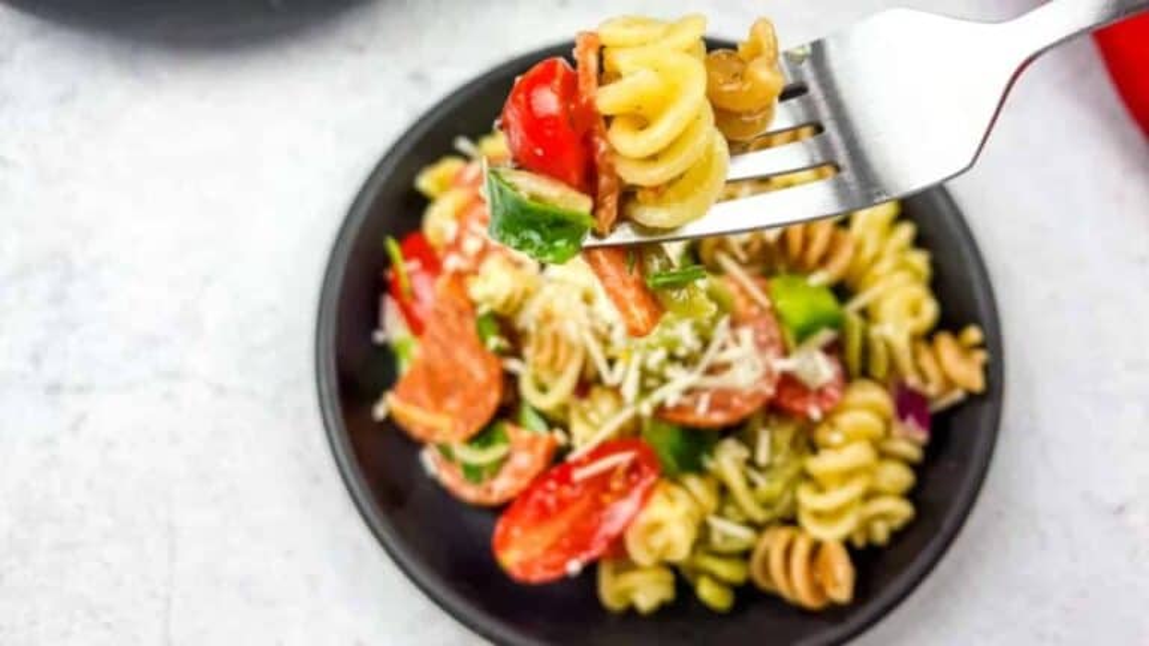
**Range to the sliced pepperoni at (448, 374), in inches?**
13.5 in.

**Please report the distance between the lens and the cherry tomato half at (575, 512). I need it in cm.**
33.8 cm.

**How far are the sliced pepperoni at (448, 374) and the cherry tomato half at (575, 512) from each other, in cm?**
3.3 cm.

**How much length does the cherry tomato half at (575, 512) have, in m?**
0.032 m.

